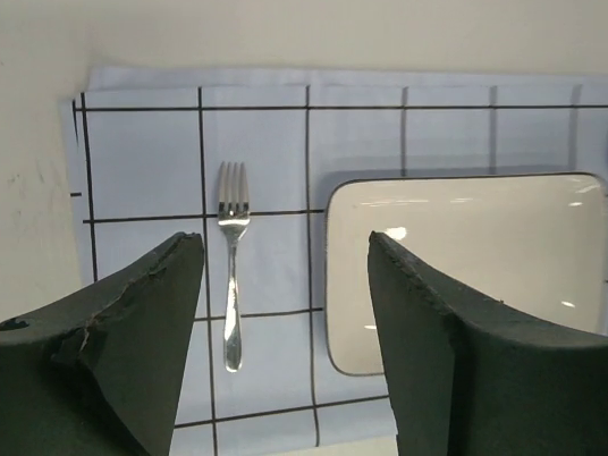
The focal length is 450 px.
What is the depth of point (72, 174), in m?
0.33
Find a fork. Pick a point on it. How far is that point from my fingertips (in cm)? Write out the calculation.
Where the fingertips would meet: at (283, 242), depth ≈ 14.9 cm
Fork: at (233, 212), depth ≈ 34.8 cm
Forward = object depth - fingertip depth = 34.8 - 14.9 = 19.9 cm
Right of the fingertips ≈ -3.9 cm
Down from the fingertips ≈ 0.1 cm
Distance = sqrt(forward^2 + right^2 + down^2) = sqrt(19.9^2 + (-3.9)^2 + 0.1^2) = 20.3 cm
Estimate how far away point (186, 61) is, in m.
0.33
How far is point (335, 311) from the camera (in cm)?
34.6
